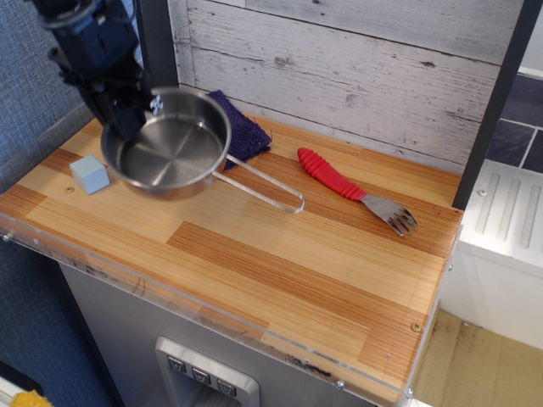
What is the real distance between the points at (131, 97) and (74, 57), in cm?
4.7
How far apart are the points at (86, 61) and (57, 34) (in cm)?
2.6
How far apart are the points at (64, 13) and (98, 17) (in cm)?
2.5
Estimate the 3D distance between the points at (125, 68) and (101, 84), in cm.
3.8
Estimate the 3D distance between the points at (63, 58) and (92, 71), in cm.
3.6
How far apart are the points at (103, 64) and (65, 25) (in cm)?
3.7
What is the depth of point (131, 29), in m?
0.381
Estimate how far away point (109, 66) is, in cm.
36.9
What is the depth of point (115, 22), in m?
0.367
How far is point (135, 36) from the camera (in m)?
0.386
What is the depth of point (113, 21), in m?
0.365
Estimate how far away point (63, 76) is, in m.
0.416
